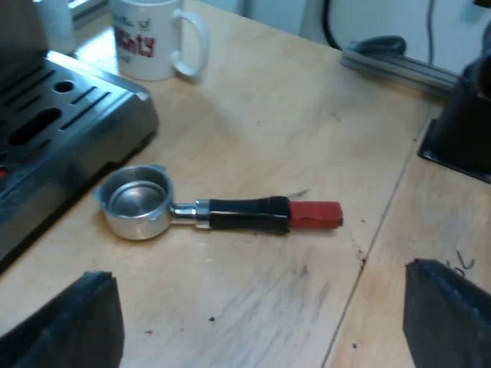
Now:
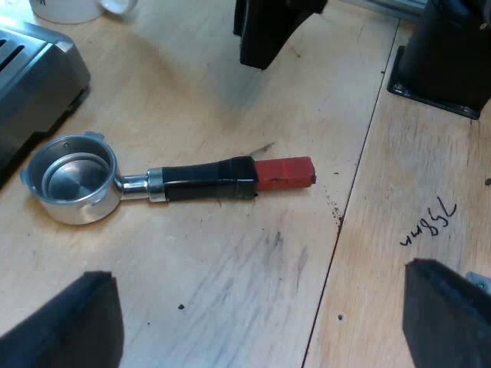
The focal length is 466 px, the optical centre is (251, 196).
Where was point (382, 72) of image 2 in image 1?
[414, 140]
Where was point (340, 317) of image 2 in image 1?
[354, 346]
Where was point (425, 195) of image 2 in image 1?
[445, 249]
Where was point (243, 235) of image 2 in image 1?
[273, 264]
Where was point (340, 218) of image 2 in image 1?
[363, 259]
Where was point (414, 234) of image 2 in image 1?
hidden
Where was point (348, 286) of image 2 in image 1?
[364, 320]
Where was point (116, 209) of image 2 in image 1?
[166, 231]
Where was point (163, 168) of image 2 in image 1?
[211, 200]
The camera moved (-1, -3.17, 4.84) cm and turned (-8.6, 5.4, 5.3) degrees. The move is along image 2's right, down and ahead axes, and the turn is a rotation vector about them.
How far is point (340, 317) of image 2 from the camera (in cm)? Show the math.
In image 1: (354, 346)
Lens distortion: small
Corrected for the turn = (354, 346) rotated by (8.6, -5.4, -5.3) degrees = (316, 263)
Shift in y = 263 - 317 = -54 px
Pixels from centre = 263 - 196 = 67 px
Depth = (focal length * move down - pixels from centre * move ahead) / shift = (466 * (-3.17) - 67 * 4.84) / (-54) = (-1477.22 - 324.28) / (-54) = -1801.5 / (-54) = 33.4 cm
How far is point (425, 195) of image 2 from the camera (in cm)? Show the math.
In image 1: (445, 249)
Lens distortion: small
Corrected for the turn = (445, 249) rotated by (8.6, -5.4, -5.3) degrees = (395, 163)
Shift in y = 163 - 195 = -32 px
Pixels from centre = 163 - 196 = -33 px
Depth = (focal length * move down - pixels from centre * move ahead) / shift = (466 * (-3.17) - (-33) * 4.84) / (-32) = (-1477.22 - (-159.72)) / (-32) = -1317.5 / (-32) = 41.2 cm
